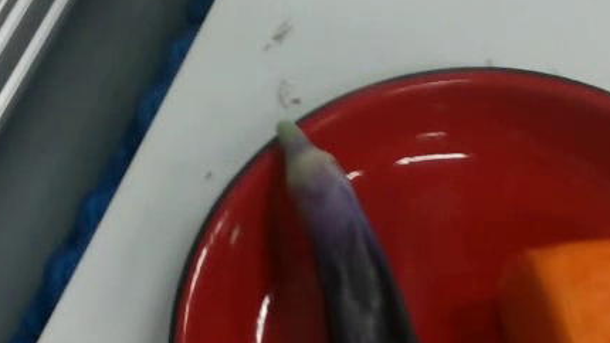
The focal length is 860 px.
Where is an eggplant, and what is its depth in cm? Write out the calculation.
Location: (363, 328)
Edge pixels: (328, 326), (403, 304)
Size in the image = √((403 - 328)² + (326 - 304)²) = 78 px
Actual size ≈ 2.9 cm
Distance from the camera = focal length · actual size / size in the image = 860 · 2.9 / 78 = 32.0 cm
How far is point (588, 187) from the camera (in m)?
0.37
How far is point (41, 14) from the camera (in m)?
0.43
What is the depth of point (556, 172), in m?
0.38
